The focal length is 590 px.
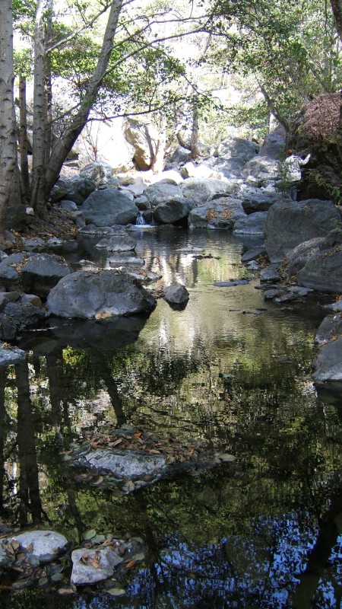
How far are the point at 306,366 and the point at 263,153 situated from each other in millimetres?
28985

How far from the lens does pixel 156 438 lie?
4.61 metres

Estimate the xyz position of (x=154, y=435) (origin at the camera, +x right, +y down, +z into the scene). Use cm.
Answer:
(-13, 103, 469)

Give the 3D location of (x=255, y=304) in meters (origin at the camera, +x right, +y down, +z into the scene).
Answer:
(1.33, 0.01, 9.27)

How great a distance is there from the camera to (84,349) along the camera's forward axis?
23.9ft

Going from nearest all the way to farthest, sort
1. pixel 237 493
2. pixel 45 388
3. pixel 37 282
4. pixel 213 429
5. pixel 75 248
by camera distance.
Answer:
pixel 237 493 → pixel 213 429 → pixel 45 388 → pixel 37 282 → pixel 75 248

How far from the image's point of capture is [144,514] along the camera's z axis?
12.1 feet

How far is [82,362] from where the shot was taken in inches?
265

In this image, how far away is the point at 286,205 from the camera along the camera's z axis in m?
12.8

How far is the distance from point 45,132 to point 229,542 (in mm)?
15558

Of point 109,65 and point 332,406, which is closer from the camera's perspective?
point 332,406

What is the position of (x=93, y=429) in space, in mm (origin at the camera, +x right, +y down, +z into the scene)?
(-639, 1025, 4859)

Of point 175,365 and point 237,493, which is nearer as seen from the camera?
point 237,493

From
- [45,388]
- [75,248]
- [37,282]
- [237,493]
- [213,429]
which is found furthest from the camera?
[75,248]

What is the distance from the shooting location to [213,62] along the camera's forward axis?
14.2 meters

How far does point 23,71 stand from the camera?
22.4 m

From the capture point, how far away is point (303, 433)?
4.77m

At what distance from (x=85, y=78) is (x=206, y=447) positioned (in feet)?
56.8

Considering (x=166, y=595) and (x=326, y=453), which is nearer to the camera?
(x=166, y=595)

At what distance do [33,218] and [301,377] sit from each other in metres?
12.9

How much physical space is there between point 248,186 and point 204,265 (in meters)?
16.4

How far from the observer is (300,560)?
3230mm

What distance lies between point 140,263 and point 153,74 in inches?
219
